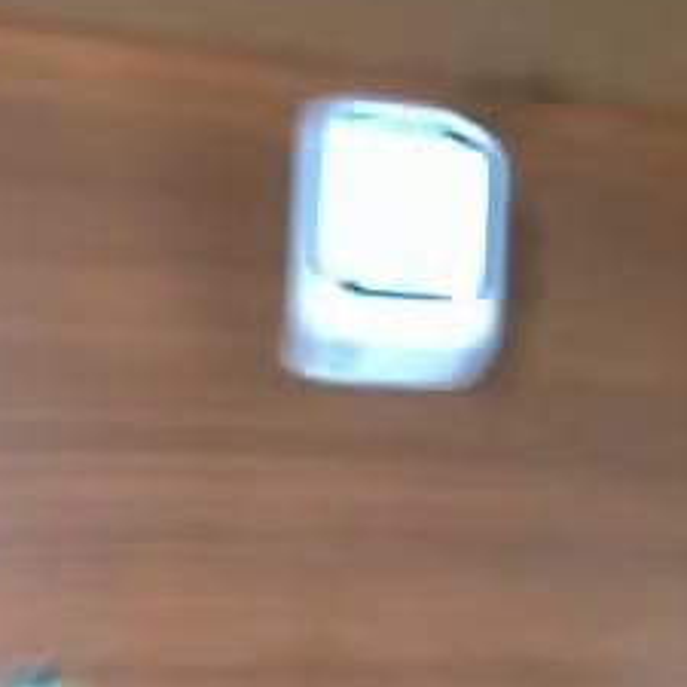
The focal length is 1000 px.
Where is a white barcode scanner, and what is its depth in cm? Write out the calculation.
Location: (401, 239)
Opposite edges: (393, 385), (404, 102)
Span in pixels = sqrt((404 - 393)^2 + (385 - 102)^2) = 283 px
Actual span ≈ 14.0 cm
Distance from the camera = focal length * actual span / span in pixels = 1000 * 14.0 / 283 = 49.5 cm
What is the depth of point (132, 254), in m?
0.505
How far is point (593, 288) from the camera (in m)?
0.565
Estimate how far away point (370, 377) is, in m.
0.499
